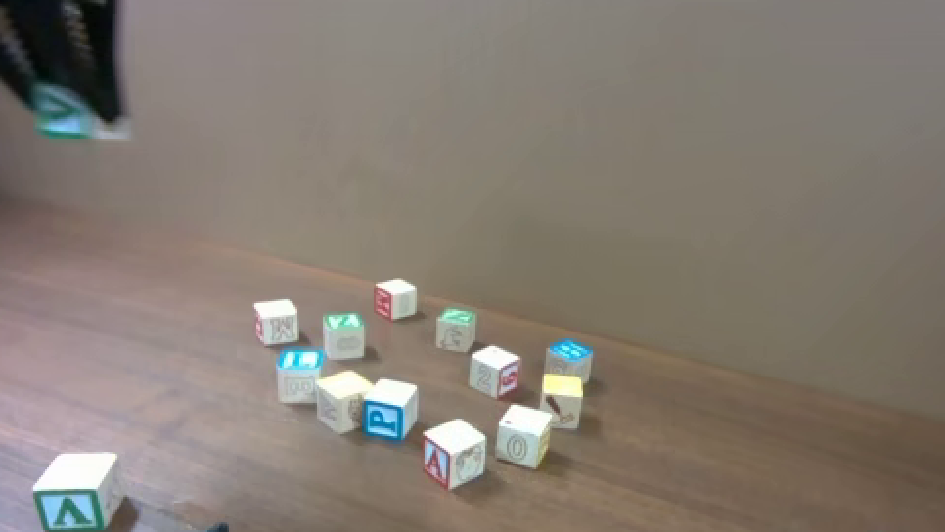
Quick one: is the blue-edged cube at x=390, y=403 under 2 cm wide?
no

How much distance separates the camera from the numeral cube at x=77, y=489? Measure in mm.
324 mm

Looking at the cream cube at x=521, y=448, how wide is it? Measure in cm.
4 cm

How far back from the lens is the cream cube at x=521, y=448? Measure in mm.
428 mm

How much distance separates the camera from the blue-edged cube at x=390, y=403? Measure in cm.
43 cm

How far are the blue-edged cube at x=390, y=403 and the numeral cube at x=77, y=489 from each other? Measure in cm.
18 cm

